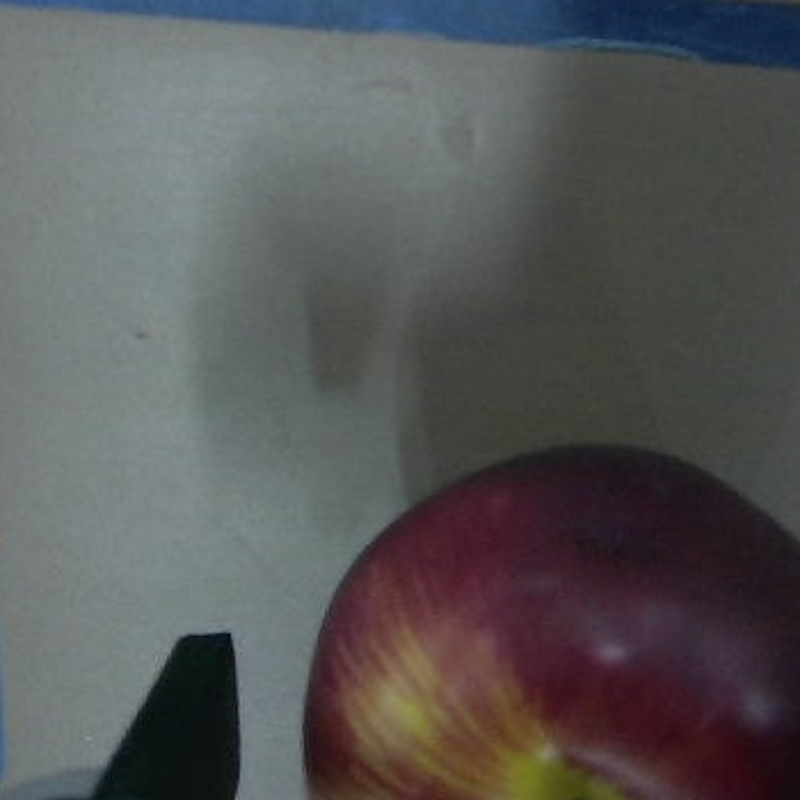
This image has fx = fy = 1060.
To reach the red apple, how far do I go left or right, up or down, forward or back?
right 0.002 m; up 0.017 m; back 0.029 m

